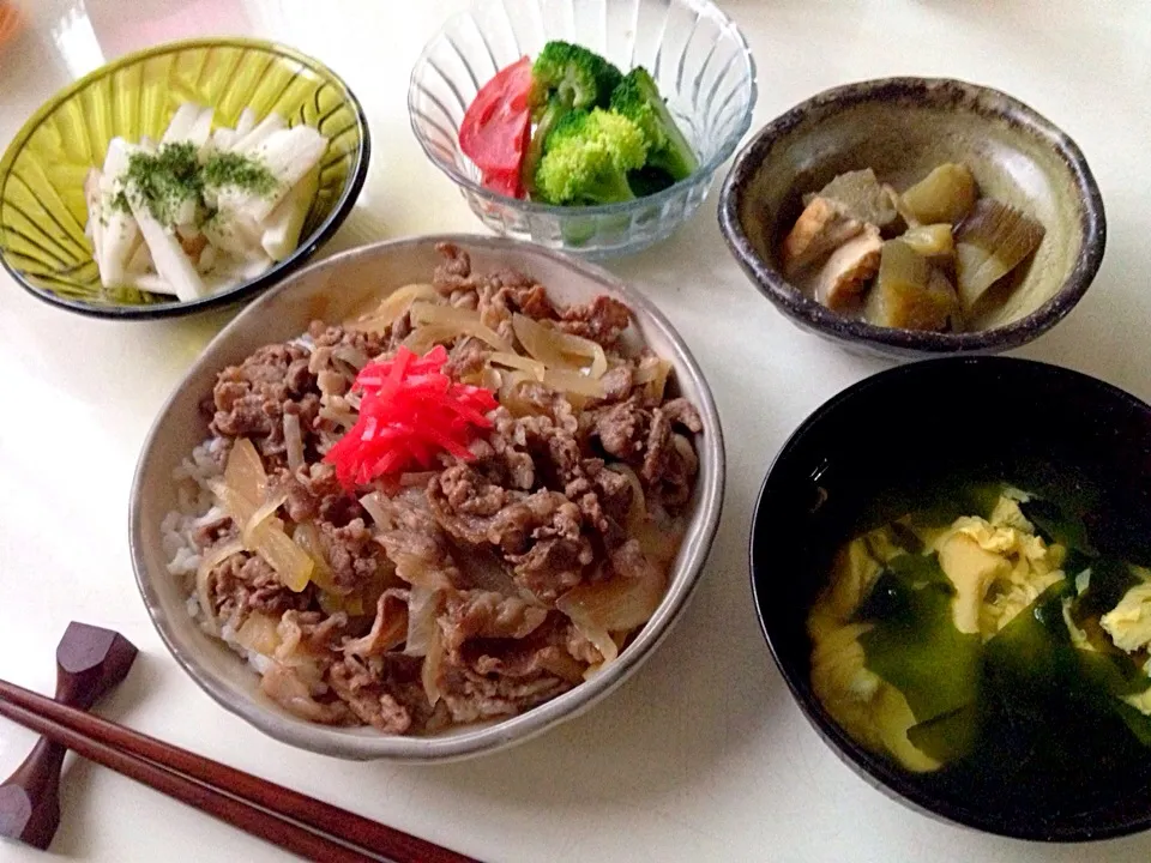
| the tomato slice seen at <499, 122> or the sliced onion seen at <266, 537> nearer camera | sliced onion |
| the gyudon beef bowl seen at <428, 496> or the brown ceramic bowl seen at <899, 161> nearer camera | gyudon beef bowl |
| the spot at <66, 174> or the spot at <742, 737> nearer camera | spot at <742, 737> |
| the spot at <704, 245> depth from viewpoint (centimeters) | 48.4 |
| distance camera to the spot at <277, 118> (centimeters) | 50.9 |
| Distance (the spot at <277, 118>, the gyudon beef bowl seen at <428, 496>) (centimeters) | 19.5 |
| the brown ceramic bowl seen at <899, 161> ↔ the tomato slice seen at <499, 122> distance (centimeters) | 13.6 |
